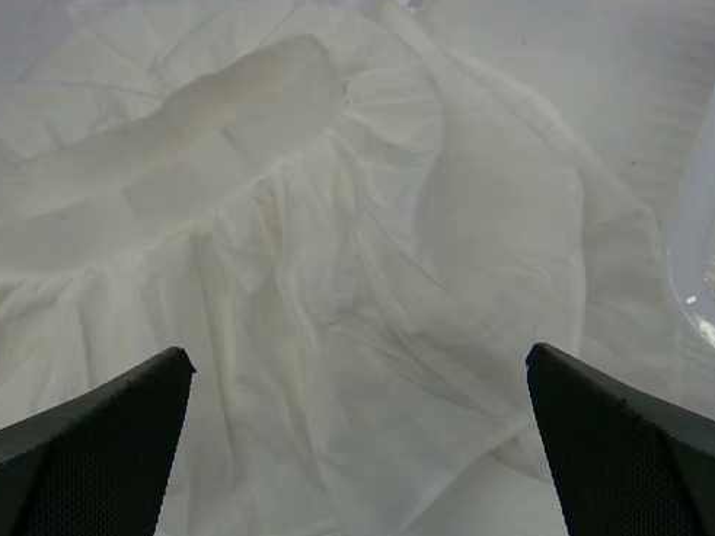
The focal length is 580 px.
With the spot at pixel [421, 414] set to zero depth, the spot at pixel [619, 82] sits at 6.5 centimeters.
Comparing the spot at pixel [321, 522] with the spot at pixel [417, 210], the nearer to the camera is the spot at pixel [417, 210].
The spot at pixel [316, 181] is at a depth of 26.5 centimeters.
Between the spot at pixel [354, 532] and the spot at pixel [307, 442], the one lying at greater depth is the spot at pixel [307, 442].
